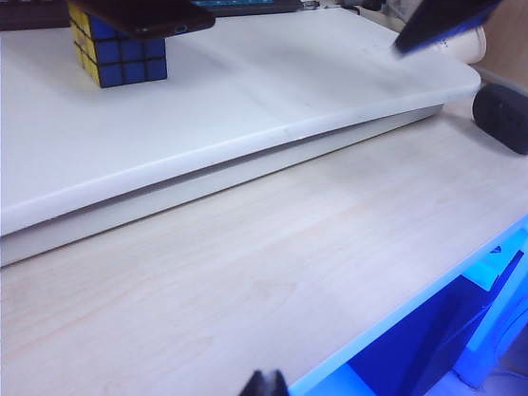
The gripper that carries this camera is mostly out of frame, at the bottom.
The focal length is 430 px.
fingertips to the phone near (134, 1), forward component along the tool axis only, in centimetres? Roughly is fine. 30cm
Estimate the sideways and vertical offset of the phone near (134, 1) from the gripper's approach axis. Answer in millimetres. 128mm to the left and 57mm up
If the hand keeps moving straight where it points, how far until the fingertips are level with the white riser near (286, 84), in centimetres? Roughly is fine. 35cm
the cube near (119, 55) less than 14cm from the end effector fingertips Nope
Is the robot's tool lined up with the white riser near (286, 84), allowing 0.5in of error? Nope
